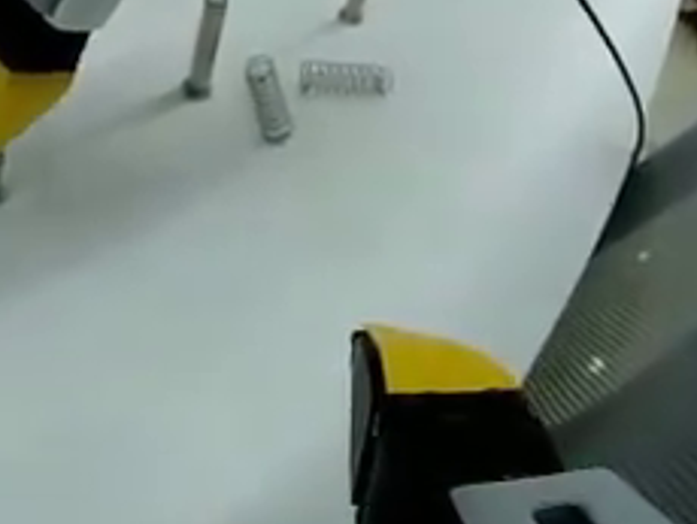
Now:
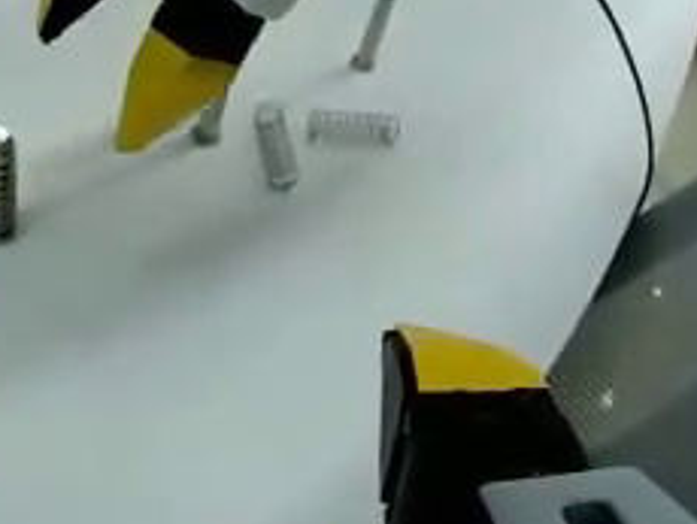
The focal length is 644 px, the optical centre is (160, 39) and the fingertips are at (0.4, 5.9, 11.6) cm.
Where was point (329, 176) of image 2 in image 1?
[323, 128]
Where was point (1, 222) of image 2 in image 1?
out of view
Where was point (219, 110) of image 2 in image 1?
[208, 67]
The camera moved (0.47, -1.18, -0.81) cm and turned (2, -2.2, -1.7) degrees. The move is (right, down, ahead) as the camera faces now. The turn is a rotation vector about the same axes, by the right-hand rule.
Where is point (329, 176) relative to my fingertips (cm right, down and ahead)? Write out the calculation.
Same point in image 1: (323, 128)
Lens distortion: too large to triangulate
Estimated depth ≈ 32.8 cm
Right of the camera ≈ 9.0 cm
Down from the camera ≈ 7.3 cm
Offset = (right, down, depth) − fingertips = (9.0, 7.3, 32.8) − (0.4, 5.9, 11.6) = (8.6, 1.4, 21.2) cm
Between the fingers? no
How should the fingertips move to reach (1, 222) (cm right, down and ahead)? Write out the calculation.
Same point in image 1: out of view, so can't triangulate
Estimated depth ≈ 26.0 cm
Right of the camera ≈ -6.8 cm
Down from the camera ≈ 7.8 cm
Offset = (right, down, depth) − fingertips = (-6.8, 7.8, 26.0) − (0.4, 5.9, 11.6) = (-7.2, 1.9, 14.4) cm
Between the fingers? no
